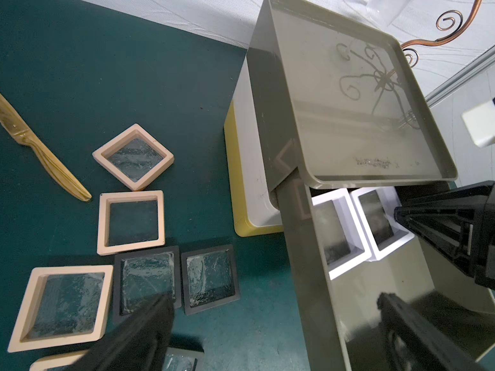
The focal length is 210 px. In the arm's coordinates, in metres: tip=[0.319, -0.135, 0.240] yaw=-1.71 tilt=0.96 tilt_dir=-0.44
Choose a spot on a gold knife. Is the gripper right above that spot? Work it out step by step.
Gold knife: at (58, 168)
Spot straight below the gripper: (209, 297)
Offset right in the image ≈ -0.198 m
Offset up in the image ≈ 0.136 m
Image right, in the arm's axes = (cos(yaw), sin(yaw)) = (cos(-1.71), sin(-1.71)) = (-0.139, -0.990)
Image up, in the arm's axes = (-sin(yaw), cos(yaw)) = (0.990, -0.139)
Move = offset right × image right + offset up × image up = -0.198 × (-0.139, -0.990) + 0.136 × (0.990, -0.139) = (0.162, 0.177) m
New position = tip + move = (0.319, -0.135) + (0.162, 0.177) = (0.481, 0.042) m
Distance to move = √(0.162² + 0.177²) = 0.240 m
Lined up (within 0.02 m)? 0.240 ≥ 0.02, so no
